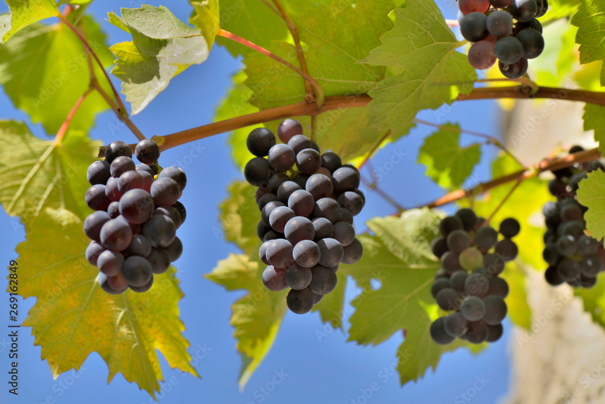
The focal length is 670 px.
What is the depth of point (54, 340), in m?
0.473
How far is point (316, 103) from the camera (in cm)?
47.2
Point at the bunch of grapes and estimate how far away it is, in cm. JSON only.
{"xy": [302, 213], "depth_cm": 40.4}
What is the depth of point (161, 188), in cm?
37.9
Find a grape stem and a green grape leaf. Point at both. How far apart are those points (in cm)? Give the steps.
Grape stem: at (279, 60), depth ≈ 44.7 cm
Green grape leaf: at (95, 309), depth ≈ 48.7 cm
Offset across the image ≈ 22.0 cm
Depth offset = 48.7 − 44.7 = 4.0 cm
Total distance = √(offset across the image² + depth offset²) = √(22.0² + 4.0²) = 22.4 cm
